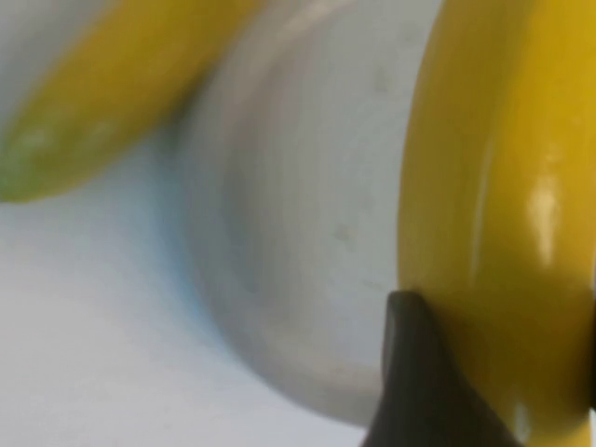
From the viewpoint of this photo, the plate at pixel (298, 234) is 23 centimetres away.
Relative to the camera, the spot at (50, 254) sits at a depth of 21 centimetres.
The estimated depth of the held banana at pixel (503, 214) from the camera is 9 centimetres.
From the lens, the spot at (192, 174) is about 22 centimetres away.
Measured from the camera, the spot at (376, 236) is 24 centimetres away.
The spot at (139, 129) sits 21 centimetres from the camera.
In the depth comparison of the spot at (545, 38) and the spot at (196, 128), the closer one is the spot at (545, 38).
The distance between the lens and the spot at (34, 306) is 21 centimetres.
